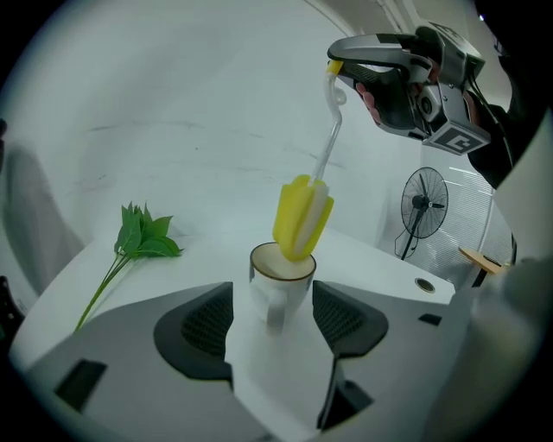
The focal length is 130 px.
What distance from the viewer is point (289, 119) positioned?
414 millimetres

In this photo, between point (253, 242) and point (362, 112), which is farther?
point (362, 112)

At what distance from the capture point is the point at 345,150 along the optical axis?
2.029 feet

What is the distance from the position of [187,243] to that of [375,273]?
0.545 metres

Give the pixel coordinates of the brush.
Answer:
(302, 216)

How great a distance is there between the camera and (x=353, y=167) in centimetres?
70.1

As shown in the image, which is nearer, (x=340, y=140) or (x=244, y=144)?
(x=244, y=144)

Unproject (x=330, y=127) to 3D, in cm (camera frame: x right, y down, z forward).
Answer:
(26.0, -44.2, 51.9)

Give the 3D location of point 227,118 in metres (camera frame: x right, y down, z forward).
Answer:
(-0.144, -0.303, 0.319)

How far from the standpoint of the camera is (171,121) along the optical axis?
24.6cm

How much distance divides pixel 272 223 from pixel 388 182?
1.453 m

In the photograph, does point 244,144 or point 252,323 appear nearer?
point 252,323

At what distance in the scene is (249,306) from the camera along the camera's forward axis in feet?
0.661

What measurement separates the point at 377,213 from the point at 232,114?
145.6cm

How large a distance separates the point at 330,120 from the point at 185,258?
0.785 meters

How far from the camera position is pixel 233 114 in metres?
0.323

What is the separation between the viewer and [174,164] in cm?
28.9

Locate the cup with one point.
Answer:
(281, 280)

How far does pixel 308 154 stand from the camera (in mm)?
499
